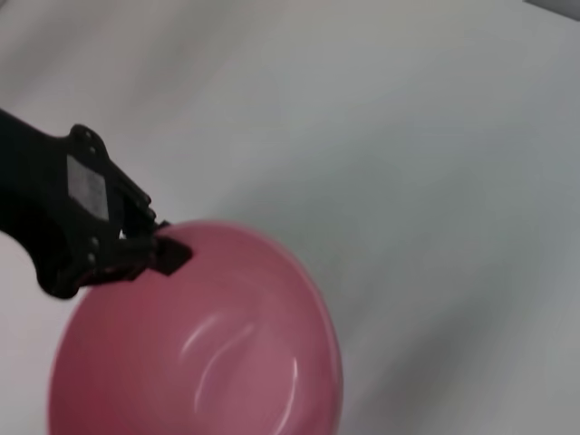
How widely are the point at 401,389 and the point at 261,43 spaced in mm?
222

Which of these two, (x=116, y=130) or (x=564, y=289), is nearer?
(x=564, y=289)

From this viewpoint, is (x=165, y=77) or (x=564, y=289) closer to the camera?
(x=564, y=289)

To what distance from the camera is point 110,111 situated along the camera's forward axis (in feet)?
1.263

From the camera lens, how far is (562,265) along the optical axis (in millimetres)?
271

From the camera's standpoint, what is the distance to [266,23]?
363 millimetres

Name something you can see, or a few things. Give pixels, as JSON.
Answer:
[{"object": "bowl", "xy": [200, 344]}]

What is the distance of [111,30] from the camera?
40.1cm

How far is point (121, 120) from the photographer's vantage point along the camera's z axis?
1.248 ft

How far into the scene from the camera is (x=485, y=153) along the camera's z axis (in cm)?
29.7

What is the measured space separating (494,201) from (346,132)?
89 mm

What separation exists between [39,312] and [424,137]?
25.5 cm

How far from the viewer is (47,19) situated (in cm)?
42.0

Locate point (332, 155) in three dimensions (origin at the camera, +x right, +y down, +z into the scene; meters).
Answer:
(0.033, -0.033, 0.324)

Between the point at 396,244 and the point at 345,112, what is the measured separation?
8.4cm

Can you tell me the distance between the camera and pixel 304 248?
31.4cm

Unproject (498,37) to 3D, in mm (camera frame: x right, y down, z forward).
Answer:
(125, -98, 317)
